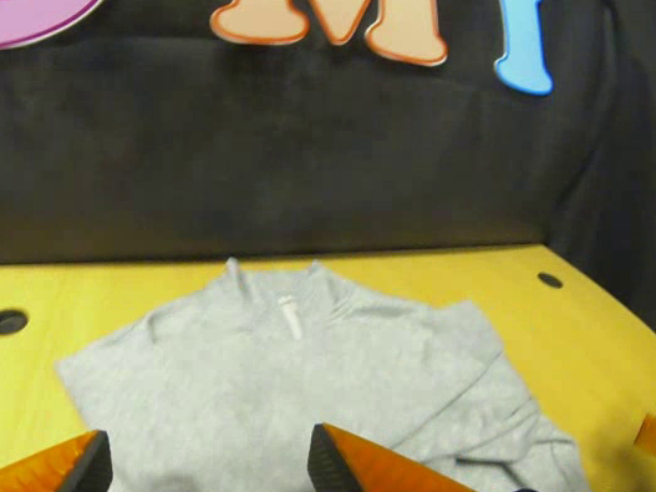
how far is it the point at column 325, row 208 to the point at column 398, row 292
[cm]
16.1 cm.
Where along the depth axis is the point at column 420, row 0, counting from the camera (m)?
0.444 m.
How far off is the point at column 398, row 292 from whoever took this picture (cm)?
52.9 cm.
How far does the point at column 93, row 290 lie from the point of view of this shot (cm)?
40.9 cm.
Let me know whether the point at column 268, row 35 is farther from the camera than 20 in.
No.
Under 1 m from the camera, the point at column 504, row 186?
Yes.
